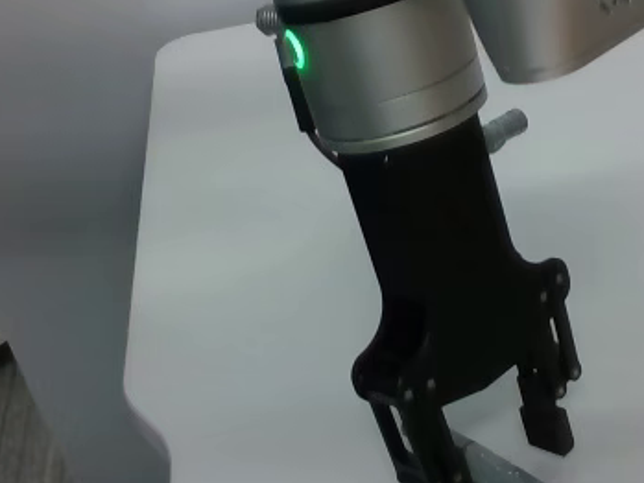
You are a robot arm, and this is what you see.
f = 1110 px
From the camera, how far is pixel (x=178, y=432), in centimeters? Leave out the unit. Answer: 48.9
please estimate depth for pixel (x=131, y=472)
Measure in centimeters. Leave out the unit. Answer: 113.8
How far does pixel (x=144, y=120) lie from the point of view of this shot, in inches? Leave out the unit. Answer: 35.3
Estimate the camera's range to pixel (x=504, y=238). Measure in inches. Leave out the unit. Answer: 14.5
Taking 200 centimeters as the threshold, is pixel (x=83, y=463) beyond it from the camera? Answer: nope
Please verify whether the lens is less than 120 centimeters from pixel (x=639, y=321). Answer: yep
